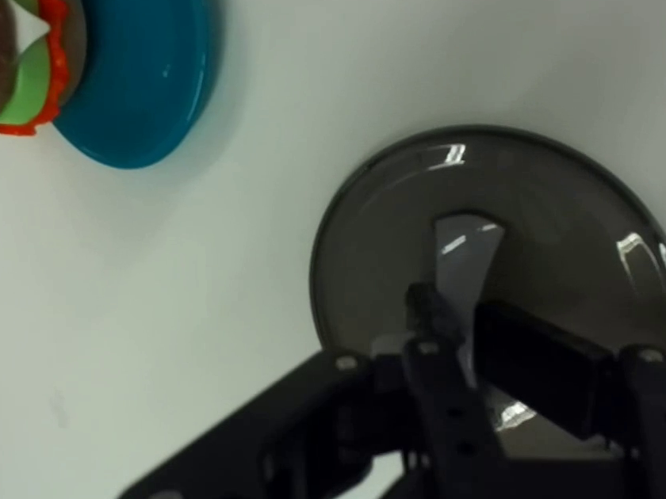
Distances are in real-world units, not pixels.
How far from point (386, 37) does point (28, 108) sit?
5.01 inches

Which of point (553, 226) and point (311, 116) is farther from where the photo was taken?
point (311, 116)

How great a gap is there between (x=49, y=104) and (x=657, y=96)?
0.193 metres

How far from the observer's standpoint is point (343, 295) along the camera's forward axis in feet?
0.647

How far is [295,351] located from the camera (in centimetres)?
22.5

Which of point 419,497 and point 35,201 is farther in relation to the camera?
point 35,201

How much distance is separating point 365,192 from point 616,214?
73 mm

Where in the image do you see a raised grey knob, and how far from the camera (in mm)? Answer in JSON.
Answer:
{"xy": [468, 249], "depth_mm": 168}

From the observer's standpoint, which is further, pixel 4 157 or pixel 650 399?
pixel 4 157

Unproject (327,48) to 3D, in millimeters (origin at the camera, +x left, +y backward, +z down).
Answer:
(2, -182, -63)

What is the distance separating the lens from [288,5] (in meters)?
0.184

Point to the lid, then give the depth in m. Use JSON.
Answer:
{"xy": [384, 241], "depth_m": 0.186}

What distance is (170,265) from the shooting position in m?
0.243

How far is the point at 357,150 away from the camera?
187 mm

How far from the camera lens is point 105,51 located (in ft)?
0.713

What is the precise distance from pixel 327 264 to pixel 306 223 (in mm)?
17

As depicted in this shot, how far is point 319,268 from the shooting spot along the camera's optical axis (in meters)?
0.199

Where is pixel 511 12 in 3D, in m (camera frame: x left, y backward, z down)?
(-0.048, -0.154, -0.063)

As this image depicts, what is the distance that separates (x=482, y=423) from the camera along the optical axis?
95 mm
